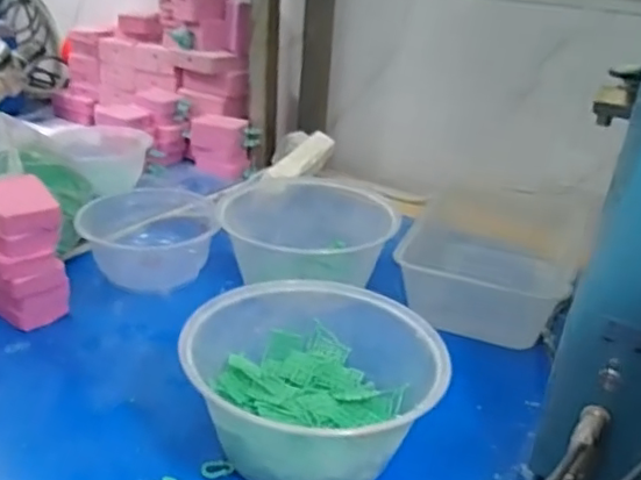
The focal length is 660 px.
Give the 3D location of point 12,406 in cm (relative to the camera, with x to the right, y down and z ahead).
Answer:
(-22.3, 12.1, 46.9)

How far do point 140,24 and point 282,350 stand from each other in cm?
66.7

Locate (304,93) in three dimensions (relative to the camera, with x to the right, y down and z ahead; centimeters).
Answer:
(-2.2, -19.6, 89.1)

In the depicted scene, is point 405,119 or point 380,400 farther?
point 405,119

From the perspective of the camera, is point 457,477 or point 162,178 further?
point 162,178

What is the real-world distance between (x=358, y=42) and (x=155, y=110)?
294 mm

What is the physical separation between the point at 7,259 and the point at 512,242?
0.56 metres

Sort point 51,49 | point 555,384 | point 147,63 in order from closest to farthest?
1. point 555,384
2. point 147,63
3. point 51,49

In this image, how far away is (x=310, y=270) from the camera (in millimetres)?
622

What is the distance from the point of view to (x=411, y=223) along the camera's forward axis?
651mm

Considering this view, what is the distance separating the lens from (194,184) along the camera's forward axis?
878 mm

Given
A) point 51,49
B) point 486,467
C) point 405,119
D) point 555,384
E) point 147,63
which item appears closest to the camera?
point 555,384

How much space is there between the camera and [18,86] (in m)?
1.01

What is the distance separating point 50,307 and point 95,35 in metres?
0.62

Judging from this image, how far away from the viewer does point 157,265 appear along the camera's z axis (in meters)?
0.60

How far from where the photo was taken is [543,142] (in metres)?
0.76

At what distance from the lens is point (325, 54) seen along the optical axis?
871mm

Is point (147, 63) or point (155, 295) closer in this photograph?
point (155, 295)

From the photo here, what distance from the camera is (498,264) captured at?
27.93 inches

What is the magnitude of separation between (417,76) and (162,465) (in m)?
0.60

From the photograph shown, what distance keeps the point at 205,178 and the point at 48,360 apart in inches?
16.69

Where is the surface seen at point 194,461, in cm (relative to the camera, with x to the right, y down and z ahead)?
(-8.2, 14.5, 42.6)

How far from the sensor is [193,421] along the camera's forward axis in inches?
17.94
